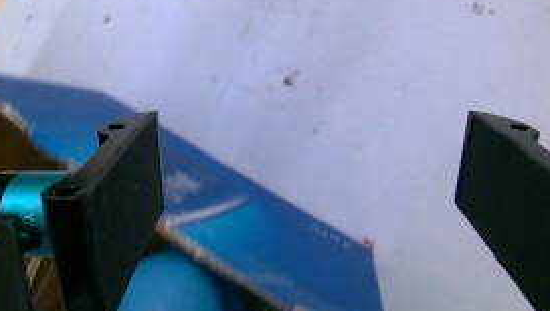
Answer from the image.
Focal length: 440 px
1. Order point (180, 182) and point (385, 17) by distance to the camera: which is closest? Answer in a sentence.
I'd say point (180, 182).
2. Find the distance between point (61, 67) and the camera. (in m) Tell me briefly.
0.354 meters, roughly.
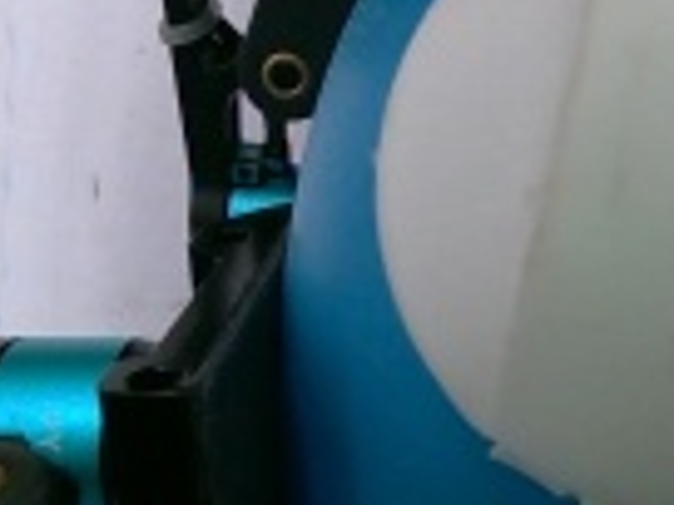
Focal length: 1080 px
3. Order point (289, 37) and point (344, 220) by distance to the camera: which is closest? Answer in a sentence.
I'd say point (344, 220).
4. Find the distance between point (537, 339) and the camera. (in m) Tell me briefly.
0.065 meters, roughly.
